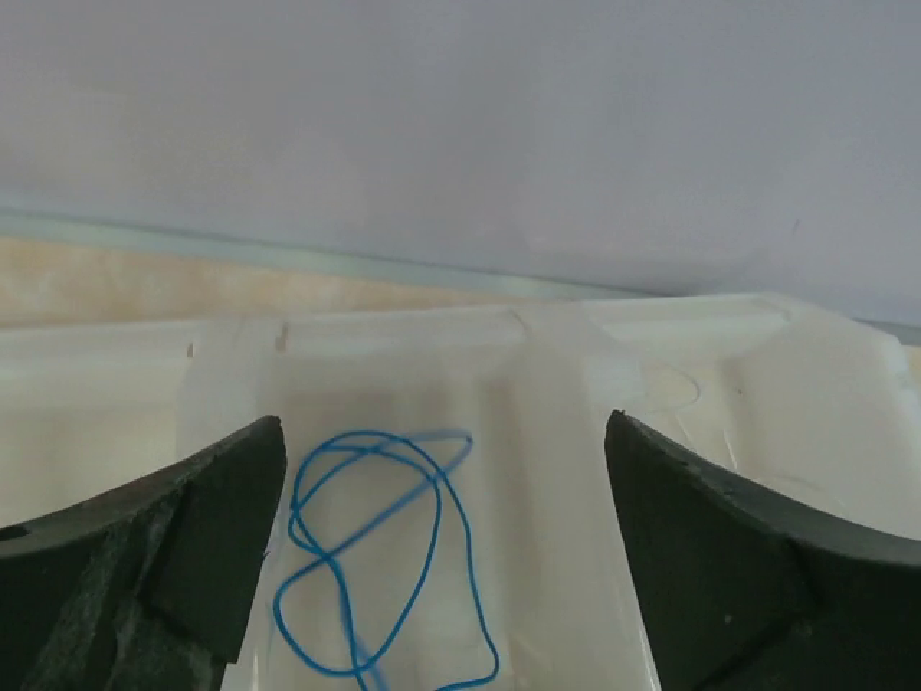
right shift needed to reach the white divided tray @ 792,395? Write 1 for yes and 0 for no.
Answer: 1
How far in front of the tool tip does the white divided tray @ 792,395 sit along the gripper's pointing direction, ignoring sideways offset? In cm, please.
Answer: About 6.3 centimeters, forward only.
